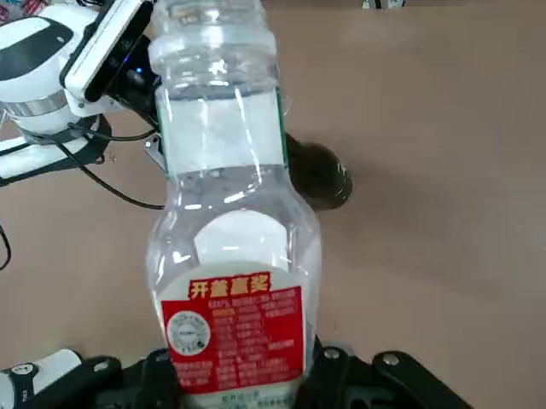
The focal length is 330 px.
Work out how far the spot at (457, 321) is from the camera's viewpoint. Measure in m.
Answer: About 0.509 meters.
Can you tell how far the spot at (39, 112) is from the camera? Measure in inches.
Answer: About 13.9 inches.
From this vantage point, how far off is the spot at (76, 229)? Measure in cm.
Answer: About 87.2 centimeters.
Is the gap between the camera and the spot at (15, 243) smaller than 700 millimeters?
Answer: No.
